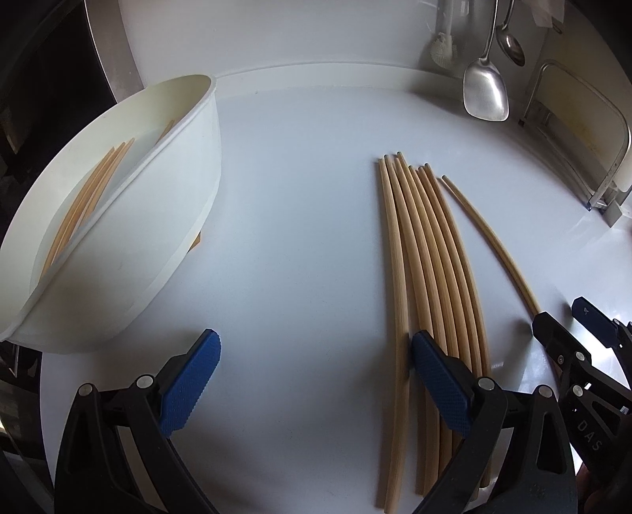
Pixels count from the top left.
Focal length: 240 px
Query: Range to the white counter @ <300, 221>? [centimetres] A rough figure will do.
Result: Depth: 16 cm.
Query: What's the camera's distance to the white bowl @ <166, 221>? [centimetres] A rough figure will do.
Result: About 10 cm from the camera.
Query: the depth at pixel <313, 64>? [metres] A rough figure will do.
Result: It's about 0.26 m away.
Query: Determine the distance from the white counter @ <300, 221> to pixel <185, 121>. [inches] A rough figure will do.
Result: 4 in or so.
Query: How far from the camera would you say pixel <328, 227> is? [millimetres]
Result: Depth: 153 mm.
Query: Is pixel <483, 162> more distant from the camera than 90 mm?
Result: Yes.
